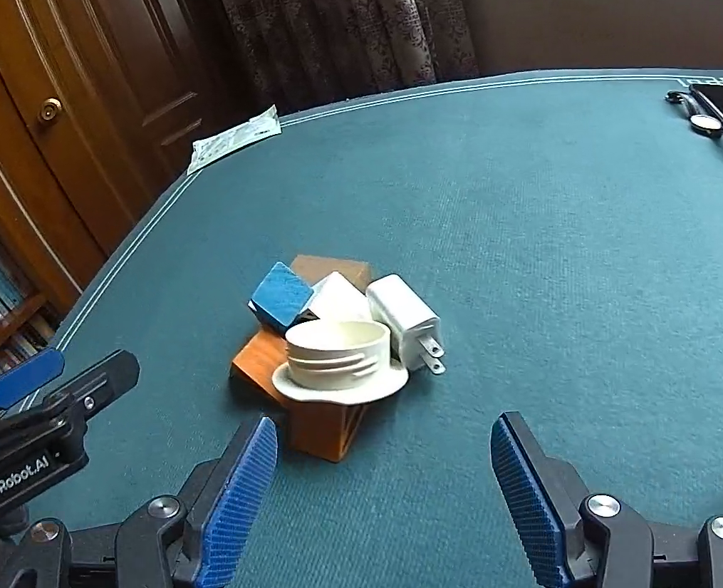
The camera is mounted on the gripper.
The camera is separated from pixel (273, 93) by 106.6 cm.
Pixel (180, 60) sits 104.5 cm from the camera.
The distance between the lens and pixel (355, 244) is 31.9 cm.
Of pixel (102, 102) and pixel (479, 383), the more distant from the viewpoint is pixel (102, 102).
